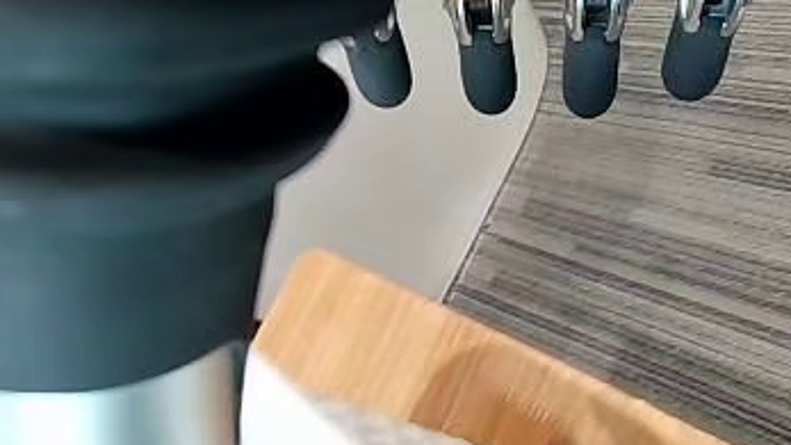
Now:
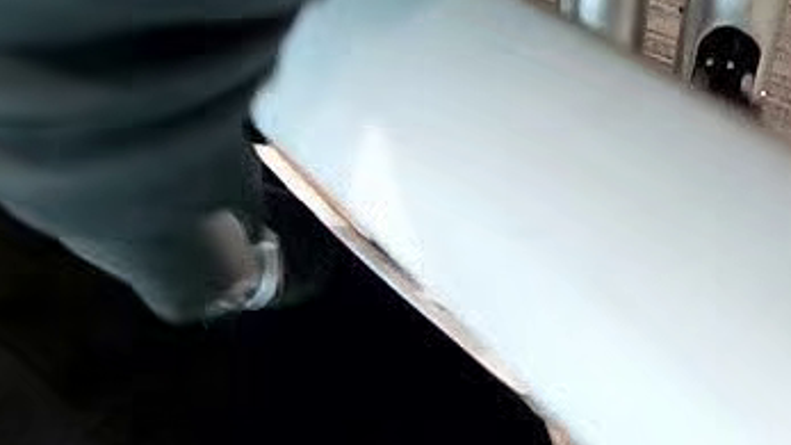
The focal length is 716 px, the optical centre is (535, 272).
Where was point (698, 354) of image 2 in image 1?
out of view
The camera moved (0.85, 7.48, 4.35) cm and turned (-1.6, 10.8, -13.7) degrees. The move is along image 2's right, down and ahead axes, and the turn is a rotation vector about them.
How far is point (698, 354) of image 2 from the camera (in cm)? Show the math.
Match in image 1: out of view, so can't triangulate
Depth ≈ 5.8 cm
